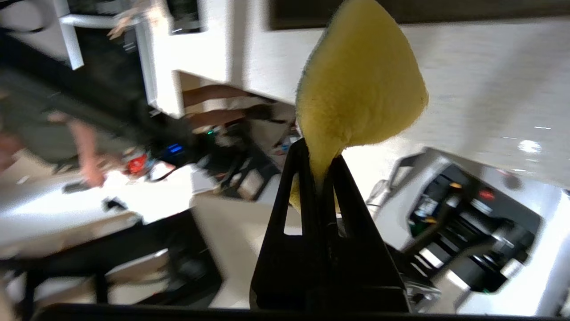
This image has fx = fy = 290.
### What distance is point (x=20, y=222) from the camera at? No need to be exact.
Approximately 274 cm

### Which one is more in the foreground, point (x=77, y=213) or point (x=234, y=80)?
Point (x=234, y=80)

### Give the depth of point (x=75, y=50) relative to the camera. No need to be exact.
Approximately 114 cm

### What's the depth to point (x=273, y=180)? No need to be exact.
Approximately 56 cm

